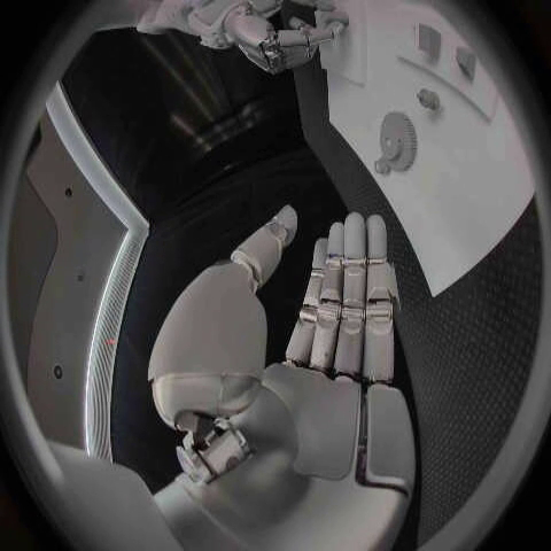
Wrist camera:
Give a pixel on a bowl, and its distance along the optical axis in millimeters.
Bowl not found
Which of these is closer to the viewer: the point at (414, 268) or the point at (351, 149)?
The point at (414, 268)
